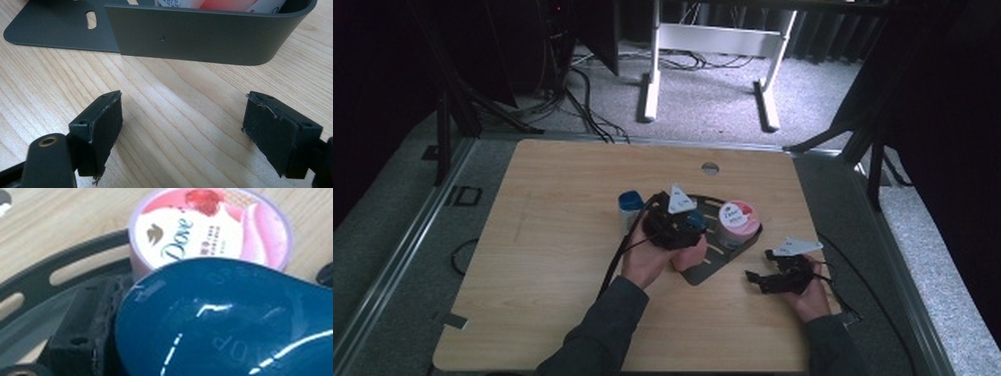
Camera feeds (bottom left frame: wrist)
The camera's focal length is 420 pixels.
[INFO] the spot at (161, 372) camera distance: 74 mm
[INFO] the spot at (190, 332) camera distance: 76 mm
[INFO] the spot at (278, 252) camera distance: 236 mm
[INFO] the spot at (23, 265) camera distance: 321 mm
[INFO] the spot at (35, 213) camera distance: 362 mm
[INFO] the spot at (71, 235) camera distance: 346 mm
